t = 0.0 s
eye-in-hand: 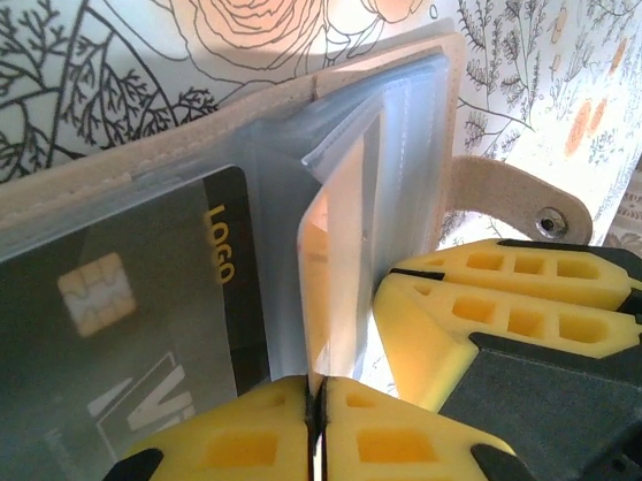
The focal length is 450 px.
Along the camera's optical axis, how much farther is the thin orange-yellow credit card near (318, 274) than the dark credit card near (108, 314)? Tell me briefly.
It's 0.024 metres deeper.

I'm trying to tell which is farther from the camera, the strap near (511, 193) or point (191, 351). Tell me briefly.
the strap near (511, 193)

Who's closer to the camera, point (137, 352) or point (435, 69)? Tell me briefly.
Point (137, 352), by the look of it.

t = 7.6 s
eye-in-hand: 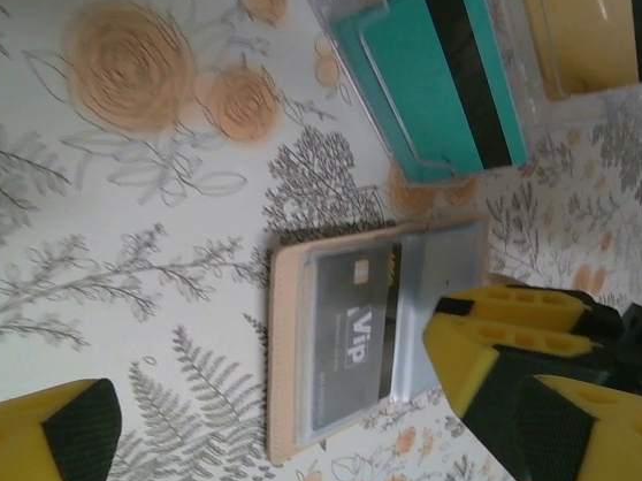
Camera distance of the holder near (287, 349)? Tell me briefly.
Roughly 0.197 metres.

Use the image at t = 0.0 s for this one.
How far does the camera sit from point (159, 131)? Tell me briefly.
Roughly 0.071 metres.

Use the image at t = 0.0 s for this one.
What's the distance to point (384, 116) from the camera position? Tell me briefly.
0.100 metres from the camera.

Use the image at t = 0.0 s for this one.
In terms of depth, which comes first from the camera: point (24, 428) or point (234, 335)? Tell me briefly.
Point (24, 428), it seems.

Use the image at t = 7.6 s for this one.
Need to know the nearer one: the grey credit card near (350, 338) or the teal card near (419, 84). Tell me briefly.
The teal card is closer to the camera.

